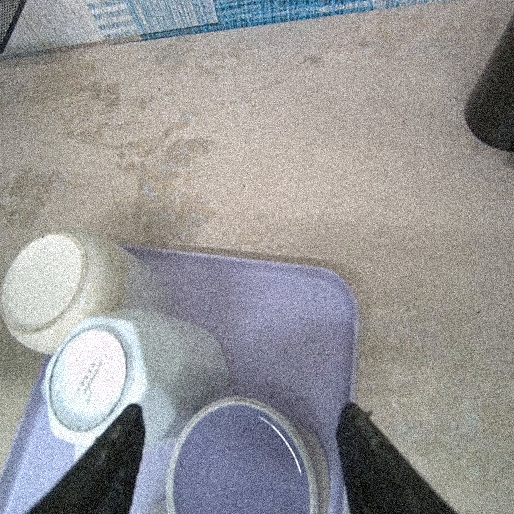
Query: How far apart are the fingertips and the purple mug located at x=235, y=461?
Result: 6.5cm.
